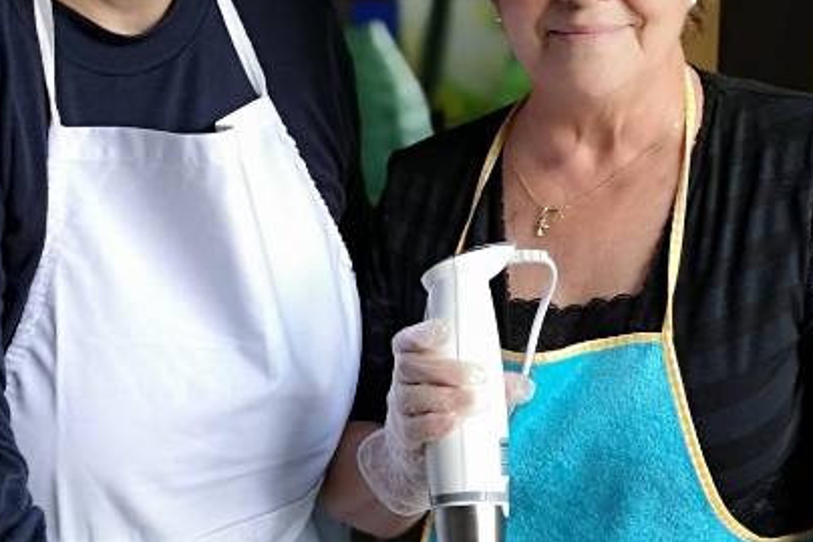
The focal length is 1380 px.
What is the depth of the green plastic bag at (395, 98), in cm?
173.3
